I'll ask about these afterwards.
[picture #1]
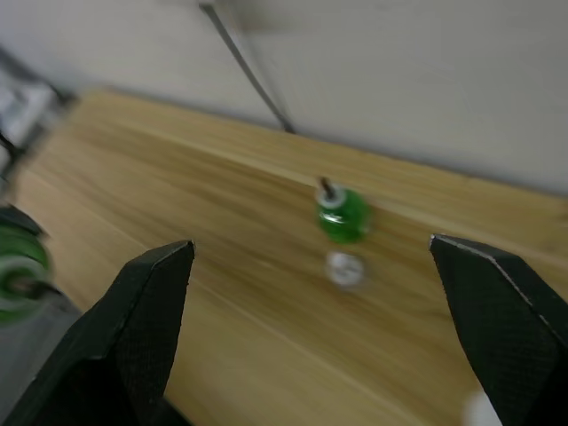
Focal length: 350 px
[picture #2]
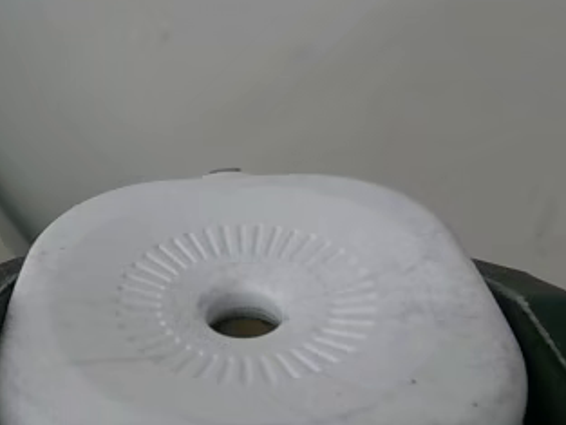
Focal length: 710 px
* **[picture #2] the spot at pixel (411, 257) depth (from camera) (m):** 0.085
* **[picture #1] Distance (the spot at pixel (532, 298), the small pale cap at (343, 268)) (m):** 0.228
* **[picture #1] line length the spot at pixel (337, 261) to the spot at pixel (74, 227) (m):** 0.391
